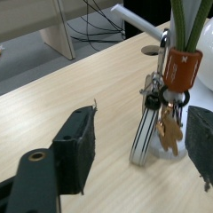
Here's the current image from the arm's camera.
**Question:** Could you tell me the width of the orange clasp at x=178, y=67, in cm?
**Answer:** 2.4

